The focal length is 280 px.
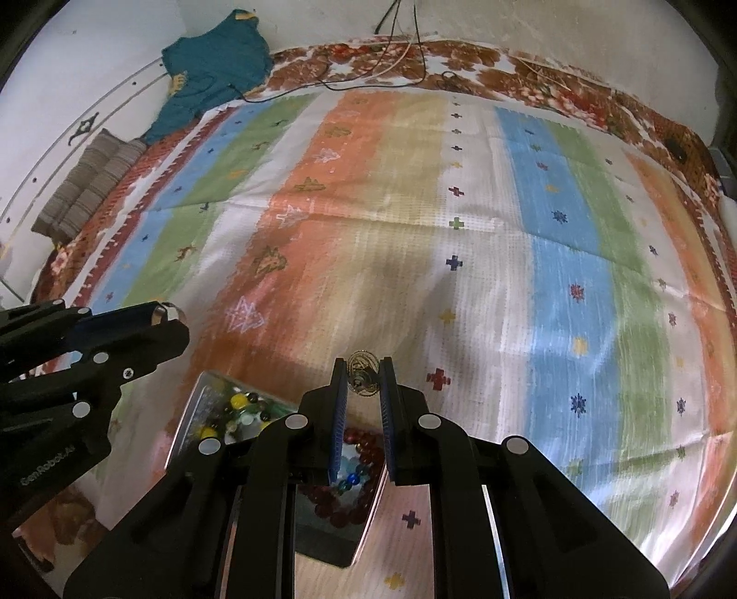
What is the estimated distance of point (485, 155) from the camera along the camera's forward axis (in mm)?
359

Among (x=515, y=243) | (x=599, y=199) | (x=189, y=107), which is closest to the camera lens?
(x=515, y=243)

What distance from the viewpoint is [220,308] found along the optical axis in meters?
0.268

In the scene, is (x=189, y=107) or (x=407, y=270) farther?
(x=189, y=107)

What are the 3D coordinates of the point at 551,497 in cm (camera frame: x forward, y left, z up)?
(4.6, -4.5, -4.8)

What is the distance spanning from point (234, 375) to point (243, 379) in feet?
0.033

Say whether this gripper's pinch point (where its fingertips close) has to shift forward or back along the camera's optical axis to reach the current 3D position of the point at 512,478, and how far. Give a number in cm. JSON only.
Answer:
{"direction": "back", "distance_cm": 7.6}

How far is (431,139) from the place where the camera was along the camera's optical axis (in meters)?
0.385

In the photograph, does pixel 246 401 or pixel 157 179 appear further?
pixel 157 179

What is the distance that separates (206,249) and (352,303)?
0.686 ft

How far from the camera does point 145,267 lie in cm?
31.9

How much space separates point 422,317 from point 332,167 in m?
0.257

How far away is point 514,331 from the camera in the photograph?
23.3 cm

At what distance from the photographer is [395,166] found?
0.356 meters

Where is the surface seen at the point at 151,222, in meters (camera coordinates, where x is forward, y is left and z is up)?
(0.369, 0.371, 0.135)

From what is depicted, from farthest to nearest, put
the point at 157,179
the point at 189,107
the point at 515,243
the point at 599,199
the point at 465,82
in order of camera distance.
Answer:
the point at 189,107
the point at 465,82
the point at 157,179
the point at 599,199
the point at 515,243

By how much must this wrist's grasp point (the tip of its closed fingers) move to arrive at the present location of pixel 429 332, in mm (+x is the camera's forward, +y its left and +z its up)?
(113, -53, 9)

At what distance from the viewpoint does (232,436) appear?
20.3 cm

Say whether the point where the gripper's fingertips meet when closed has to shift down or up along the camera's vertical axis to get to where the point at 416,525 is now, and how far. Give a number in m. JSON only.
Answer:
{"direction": "down", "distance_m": 0.130}

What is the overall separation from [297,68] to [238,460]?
935mm

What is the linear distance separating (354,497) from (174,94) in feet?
3.542

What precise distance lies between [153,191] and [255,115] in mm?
282

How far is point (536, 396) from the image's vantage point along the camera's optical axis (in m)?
0.203

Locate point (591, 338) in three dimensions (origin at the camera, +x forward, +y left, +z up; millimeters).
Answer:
(219, -226, -38)

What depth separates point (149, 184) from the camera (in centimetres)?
44.4

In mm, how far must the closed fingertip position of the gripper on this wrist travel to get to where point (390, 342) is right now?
116

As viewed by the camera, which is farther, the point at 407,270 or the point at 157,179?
the point at 157,179
